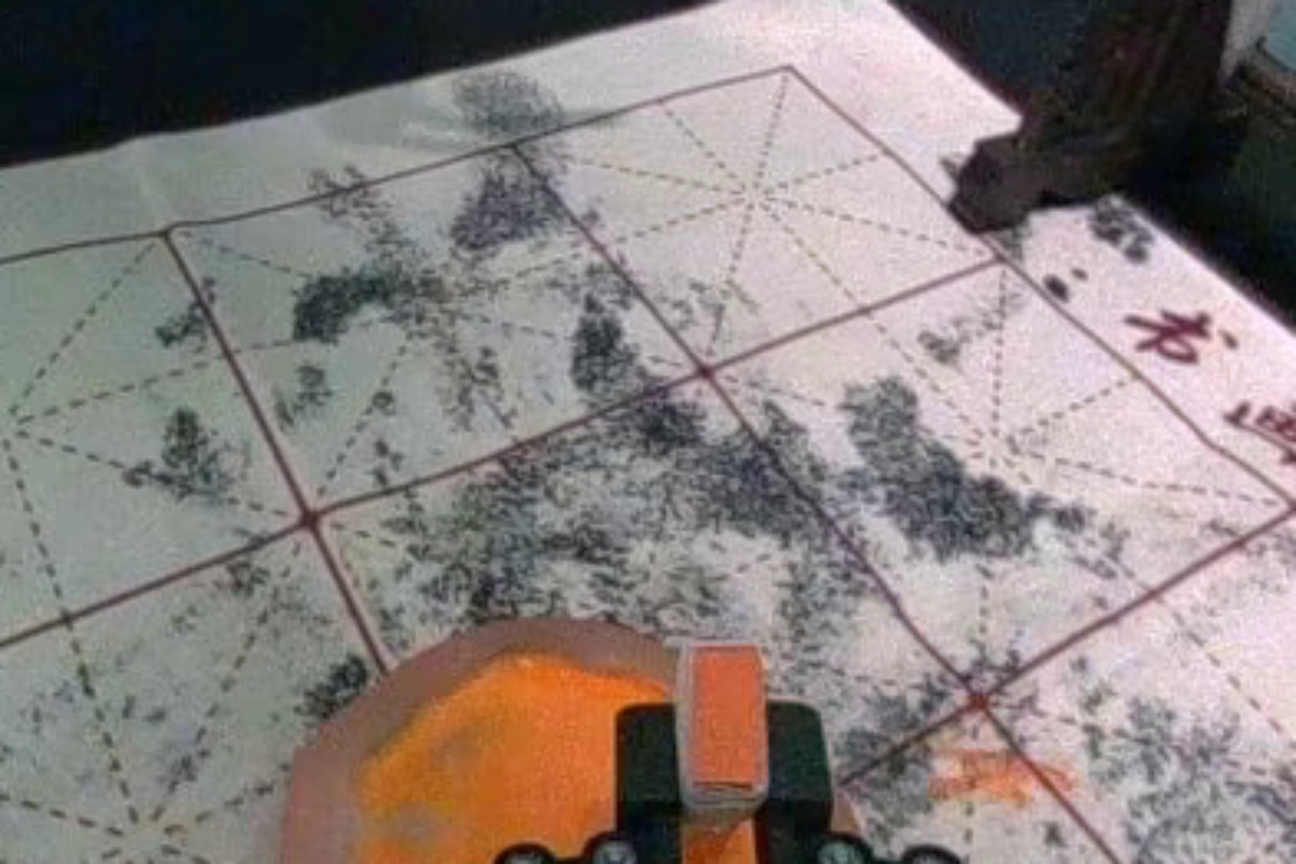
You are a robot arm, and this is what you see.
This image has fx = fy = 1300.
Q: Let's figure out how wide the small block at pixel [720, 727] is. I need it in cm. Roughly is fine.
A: 1cm
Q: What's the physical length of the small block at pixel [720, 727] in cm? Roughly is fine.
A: 2cm
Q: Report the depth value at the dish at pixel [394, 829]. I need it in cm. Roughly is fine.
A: 21cm
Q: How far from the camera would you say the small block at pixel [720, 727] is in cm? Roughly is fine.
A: 15cm
